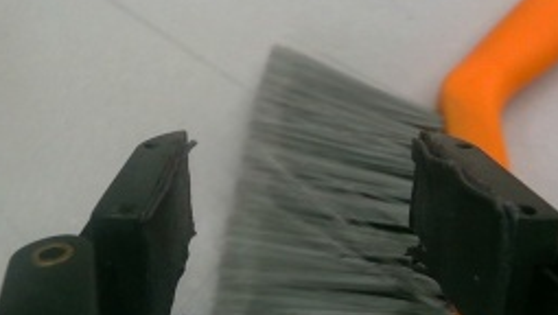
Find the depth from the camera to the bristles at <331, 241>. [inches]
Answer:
6 inches.
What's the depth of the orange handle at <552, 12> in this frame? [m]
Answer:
0.16 meters.
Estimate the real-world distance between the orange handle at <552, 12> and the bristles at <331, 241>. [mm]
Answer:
106 millimeters.
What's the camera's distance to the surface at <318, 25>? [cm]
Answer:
19 centimeters.
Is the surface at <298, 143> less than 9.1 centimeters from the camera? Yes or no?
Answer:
No.
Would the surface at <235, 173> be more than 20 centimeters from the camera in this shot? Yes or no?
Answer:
No.
